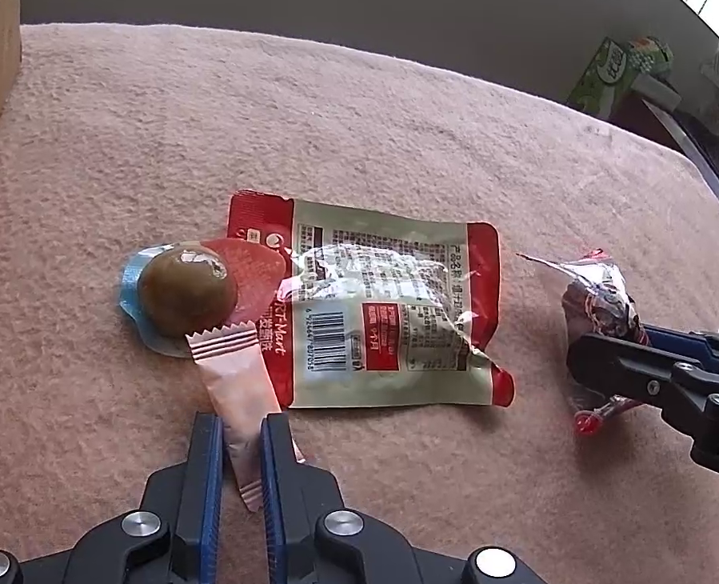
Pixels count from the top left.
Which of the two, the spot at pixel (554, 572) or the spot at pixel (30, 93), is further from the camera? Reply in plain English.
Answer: Comparing the spot at pixel (554, 572) with the spot at pixel (30, 93), the object at greater depth is the spot at pixel (30, 93).
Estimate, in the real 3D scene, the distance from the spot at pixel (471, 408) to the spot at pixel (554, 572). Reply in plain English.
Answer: Straight-line distance, the spot at pixel (471, 408) to the spot at pixel (554, 572): 6.5 cm.
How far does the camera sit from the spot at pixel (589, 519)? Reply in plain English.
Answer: The depth of the spot at pixel (589, 519) is 15.3 cm.
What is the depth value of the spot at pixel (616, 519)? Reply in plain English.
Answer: The z-distance from the camera to the spot at pixel (616, 519) is 15.8 cm.
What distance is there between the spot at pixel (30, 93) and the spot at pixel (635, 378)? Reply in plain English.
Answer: The distance separating the spot at pixel (30, 93) and the spot at pixel (635, 378) is roughly 27.1 cm.
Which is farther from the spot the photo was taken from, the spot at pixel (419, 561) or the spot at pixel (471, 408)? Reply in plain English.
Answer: Depth comparison of the spot at pixel (419, 561) and the spot at pixel (471, 408): the farther is the spot at pixel (471, 408).
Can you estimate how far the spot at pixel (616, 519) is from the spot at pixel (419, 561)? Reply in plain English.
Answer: The vector from the spot at pixel (419, 561) to the spot at pixel (616, 519) has a length of 12.8 cm.
